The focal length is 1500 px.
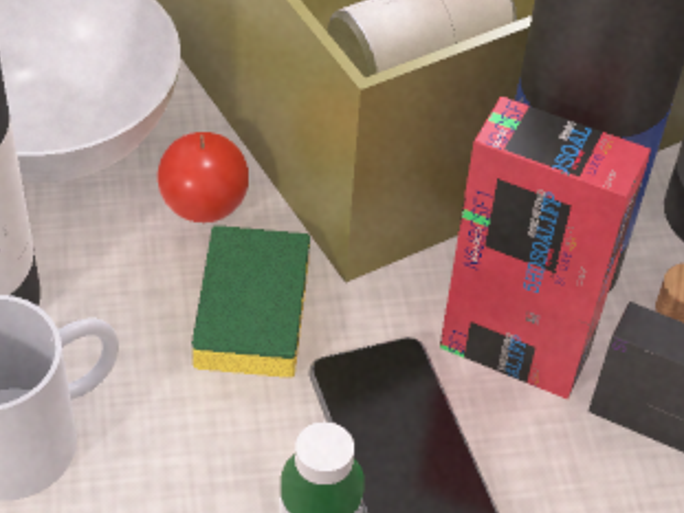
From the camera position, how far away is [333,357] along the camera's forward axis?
36.46 inches

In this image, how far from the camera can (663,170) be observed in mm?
1054

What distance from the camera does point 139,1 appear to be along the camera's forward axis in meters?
1.047

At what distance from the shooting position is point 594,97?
82.9 centimetres

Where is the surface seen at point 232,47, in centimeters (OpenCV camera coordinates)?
(-7.3, -13.8, 100.3)

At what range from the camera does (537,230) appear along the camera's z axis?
0.830m

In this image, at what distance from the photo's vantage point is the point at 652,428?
0.900 m

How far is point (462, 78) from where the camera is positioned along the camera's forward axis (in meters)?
0.888

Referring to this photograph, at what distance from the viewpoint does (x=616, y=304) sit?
38.37 inches
